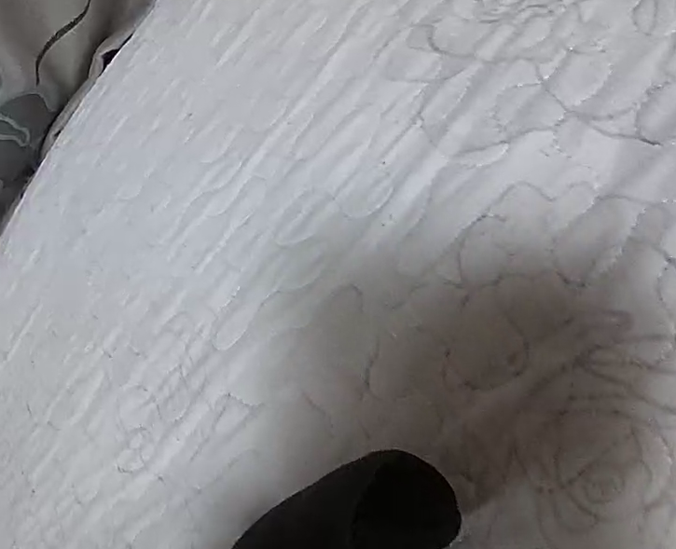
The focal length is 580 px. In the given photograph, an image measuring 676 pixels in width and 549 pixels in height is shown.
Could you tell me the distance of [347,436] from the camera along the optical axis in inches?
5.69

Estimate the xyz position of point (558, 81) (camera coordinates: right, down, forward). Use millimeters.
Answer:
(59, -53, 139)

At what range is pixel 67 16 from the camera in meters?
0.303

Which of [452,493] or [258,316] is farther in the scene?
[258,316]

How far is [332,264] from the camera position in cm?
16.5

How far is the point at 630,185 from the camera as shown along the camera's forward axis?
121mm

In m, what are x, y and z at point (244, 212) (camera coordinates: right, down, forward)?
(-0.031, -0.021, 0.195)

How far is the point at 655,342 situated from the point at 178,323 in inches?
6.04

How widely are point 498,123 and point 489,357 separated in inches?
2.45

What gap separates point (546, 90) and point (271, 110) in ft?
0.330

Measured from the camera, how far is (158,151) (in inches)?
9.64

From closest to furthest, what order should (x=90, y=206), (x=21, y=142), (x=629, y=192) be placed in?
(x=629, y=192) → (x=90, y=206) → (x=21, y=142)

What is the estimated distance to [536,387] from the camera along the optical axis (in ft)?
0.397

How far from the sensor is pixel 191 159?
0.741 feet

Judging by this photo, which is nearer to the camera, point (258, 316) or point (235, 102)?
point (258, 316)

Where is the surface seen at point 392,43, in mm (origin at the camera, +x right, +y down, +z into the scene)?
(20, -76, 178)

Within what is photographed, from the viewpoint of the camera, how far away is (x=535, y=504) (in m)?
0.112

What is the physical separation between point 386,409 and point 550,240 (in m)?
0.058

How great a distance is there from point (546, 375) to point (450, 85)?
3.37 inches

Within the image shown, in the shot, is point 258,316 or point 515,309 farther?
point 258,316

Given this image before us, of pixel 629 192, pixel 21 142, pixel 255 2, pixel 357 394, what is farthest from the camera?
pixel 21 142

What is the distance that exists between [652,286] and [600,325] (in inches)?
0.60

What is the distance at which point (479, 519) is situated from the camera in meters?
0.118
